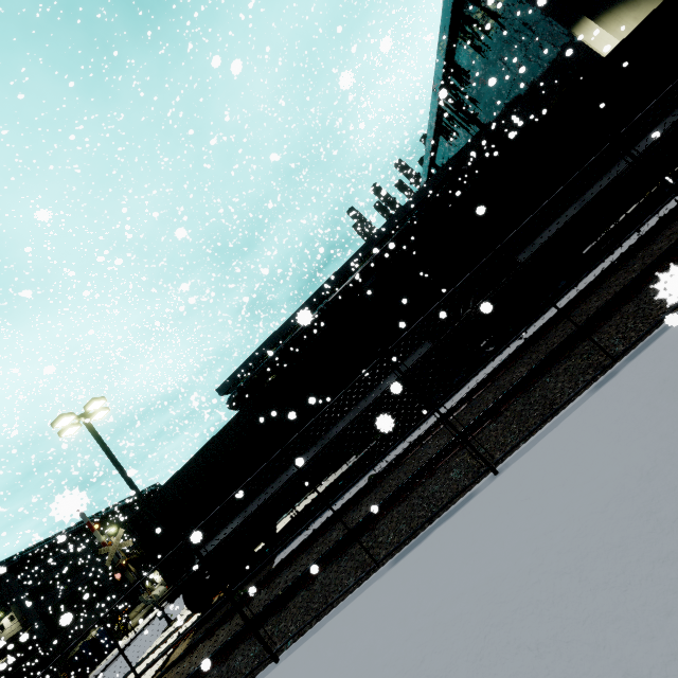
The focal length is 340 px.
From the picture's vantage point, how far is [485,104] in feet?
83.7

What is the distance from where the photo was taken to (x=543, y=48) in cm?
1905

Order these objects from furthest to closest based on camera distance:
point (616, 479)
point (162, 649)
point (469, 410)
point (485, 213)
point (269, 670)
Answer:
point (162, 649) > point (485, 213) > point (469, 410) > point (269, 670) > point (616, 479)

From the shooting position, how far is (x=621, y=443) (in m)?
3.15

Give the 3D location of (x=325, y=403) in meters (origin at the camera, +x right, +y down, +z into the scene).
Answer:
(-0.41, 1.98, 10.48)

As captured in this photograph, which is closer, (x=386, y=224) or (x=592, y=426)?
(x=592, y=426)

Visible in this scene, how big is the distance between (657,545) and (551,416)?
247cm

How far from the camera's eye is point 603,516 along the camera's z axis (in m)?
2.62

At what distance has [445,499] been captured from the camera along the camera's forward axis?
4.88m

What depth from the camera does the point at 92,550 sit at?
4428 cm

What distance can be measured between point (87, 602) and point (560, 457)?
56.6m

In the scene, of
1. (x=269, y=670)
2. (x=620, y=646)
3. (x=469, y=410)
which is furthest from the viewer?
(x=469, y=410)

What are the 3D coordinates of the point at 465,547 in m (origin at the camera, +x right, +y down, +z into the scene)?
(1.37, 2.25, 3.67)

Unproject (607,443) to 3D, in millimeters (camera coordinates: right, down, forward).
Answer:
(2612, 1015, 3297)

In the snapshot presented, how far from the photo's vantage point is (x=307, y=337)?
95.7 feet

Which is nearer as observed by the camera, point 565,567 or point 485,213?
point 565,567

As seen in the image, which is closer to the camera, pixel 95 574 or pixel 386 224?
pixel 386 224

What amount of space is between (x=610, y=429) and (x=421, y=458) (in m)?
4.24

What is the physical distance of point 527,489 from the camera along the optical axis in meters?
3.68

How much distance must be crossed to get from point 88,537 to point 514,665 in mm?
59944

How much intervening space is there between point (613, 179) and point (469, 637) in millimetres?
11254

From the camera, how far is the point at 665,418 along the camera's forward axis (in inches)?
117

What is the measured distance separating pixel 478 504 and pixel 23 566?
2166 inches
